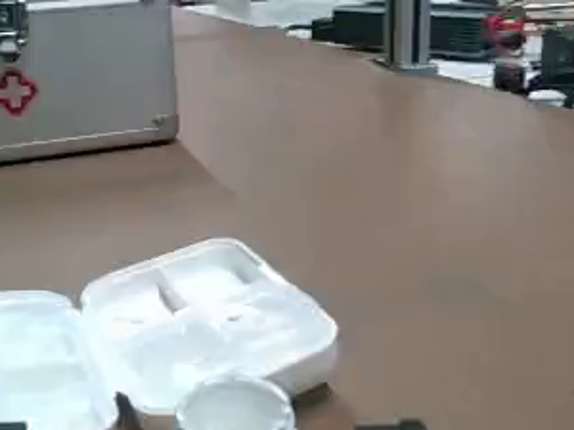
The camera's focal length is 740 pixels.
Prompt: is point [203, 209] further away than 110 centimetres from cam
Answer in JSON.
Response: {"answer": false}

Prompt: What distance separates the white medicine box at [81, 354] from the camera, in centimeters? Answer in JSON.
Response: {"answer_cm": 26.6}

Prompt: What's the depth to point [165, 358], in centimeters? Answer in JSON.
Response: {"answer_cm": 25.8}

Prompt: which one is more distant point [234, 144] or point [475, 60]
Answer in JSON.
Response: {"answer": "point [475, 60]"}

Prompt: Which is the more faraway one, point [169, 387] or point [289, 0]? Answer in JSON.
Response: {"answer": "point [289, 0]"}

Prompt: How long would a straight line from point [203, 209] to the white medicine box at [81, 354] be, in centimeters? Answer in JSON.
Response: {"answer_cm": 19.1}

